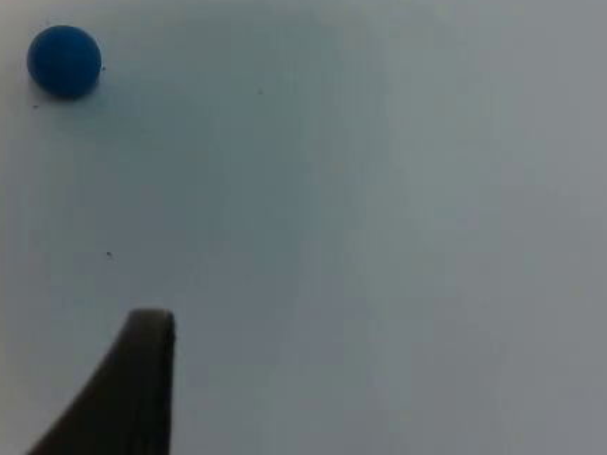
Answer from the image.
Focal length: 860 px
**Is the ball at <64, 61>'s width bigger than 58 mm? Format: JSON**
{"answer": false}

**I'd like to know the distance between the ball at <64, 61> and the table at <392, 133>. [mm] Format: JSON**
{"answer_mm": 191}

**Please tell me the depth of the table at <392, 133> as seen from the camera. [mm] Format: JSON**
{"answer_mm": 488}

